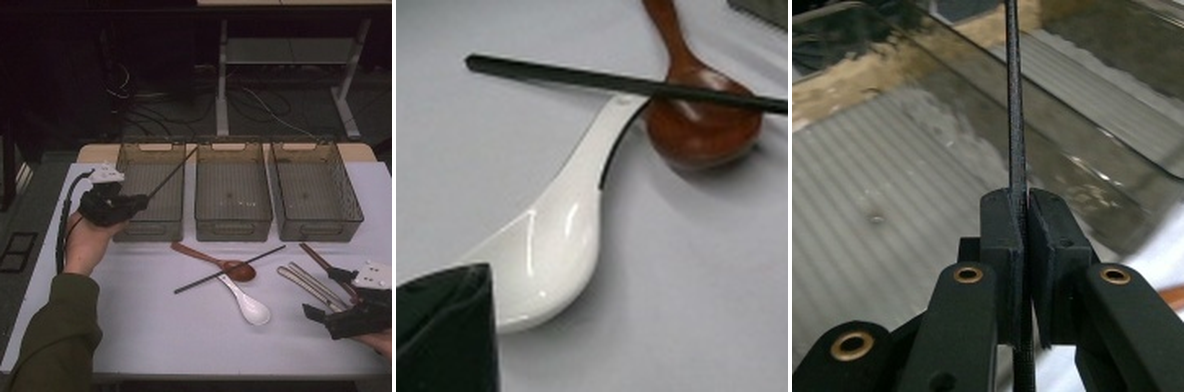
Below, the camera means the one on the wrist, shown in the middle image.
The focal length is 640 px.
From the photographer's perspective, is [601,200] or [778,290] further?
[601,200]

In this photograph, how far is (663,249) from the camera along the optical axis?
0.202m

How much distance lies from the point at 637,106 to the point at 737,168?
45 millimetres

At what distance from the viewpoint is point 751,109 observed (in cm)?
22.1

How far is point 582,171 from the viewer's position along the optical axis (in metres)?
0.219

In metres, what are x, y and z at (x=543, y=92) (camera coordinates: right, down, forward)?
(-0.019, -0.044, 0.288)

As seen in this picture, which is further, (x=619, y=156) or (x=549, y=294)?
(x=619, y=156)

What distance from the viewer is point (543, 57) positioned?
31.2cm

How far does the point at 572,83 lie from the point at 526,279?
0.113 m

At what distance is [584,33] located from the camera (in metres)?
0.321

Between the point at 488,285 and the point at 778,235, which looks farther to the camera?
the point at 778,235

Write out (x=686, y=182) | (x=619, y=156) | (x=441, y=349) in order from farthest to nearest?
(x=619, y=156)
(x=686, y=182)
(x=441, y=349)

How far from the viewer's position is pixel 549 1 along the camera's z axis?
1.168 feet

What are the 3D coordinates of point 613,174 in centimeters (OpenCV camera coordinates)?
(0.9, -0.8, 23.6)

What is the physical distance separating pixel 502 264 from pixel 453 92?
13.1cm

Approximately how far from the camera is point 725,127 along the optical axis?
0.715ft

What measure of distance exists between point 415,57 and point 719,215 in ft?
0.639

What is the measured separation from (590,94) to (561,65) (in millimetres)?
31

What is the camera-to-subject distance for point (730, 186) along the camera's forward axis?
0.217m

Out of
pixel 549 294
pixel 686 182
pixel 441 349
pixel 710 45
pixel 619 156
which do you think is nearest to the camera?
pixel 441 349

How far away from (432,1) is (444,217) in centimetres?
18.8

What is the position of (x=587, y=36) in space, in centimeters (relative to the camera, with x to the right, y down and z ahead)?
(0.0, -7.6, 31.8)

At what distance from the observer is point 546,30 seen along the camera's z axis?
33.2 centimetres
